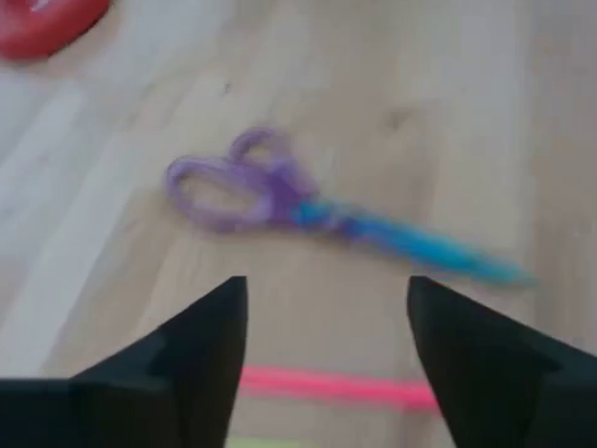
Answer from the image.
the pink pen @ column 328, row 385 ahead of fingertips along the gripper's axis	4.7 cm
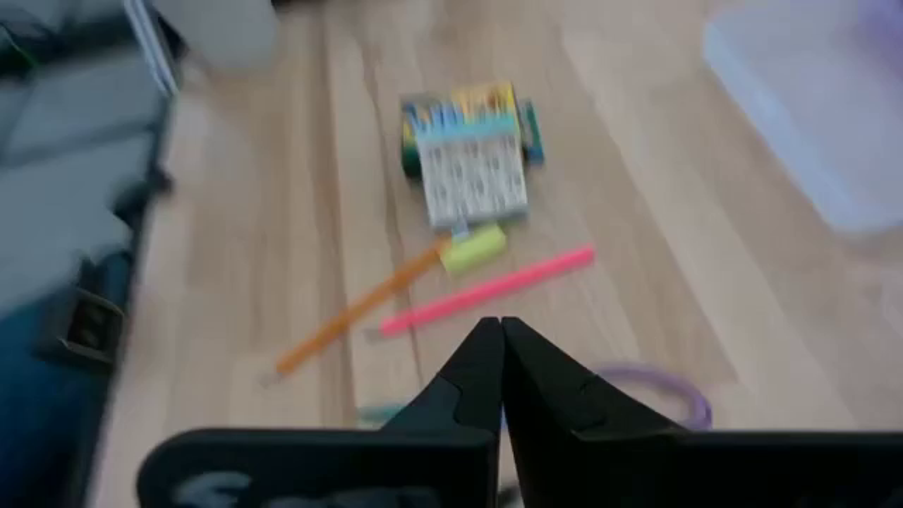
the crayon box @ column 466, row 147 ahead of fingertips along the gripper's axis	25.6 cm
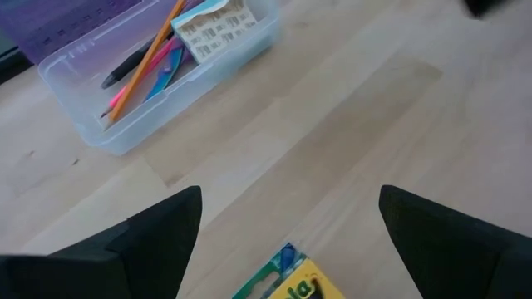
the crayon box @ column 290, row 281 ahead of fingertips along the gripper's axis	2.4 cm
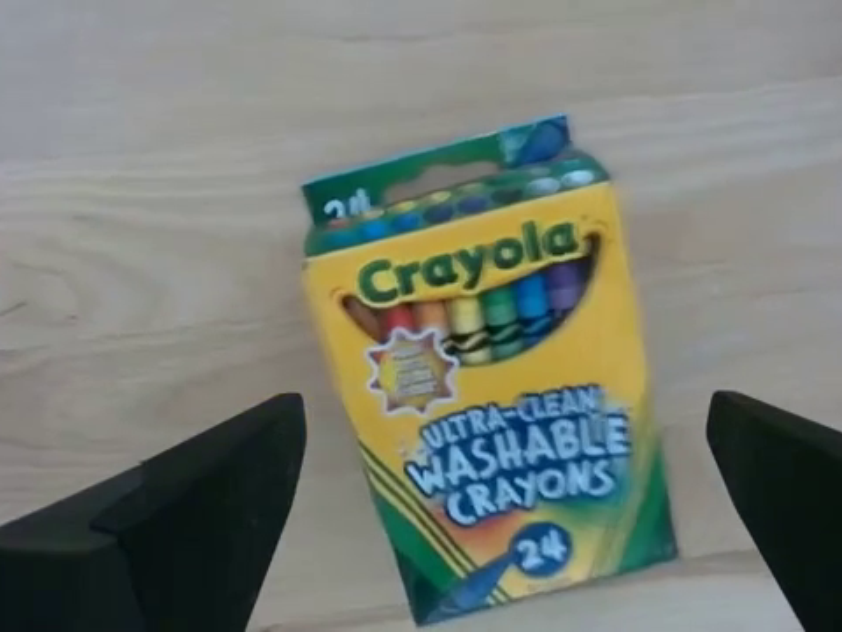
the crayon box @ column 481, row 359 ahead of fingertips along the gripper's axis	2.7 cm
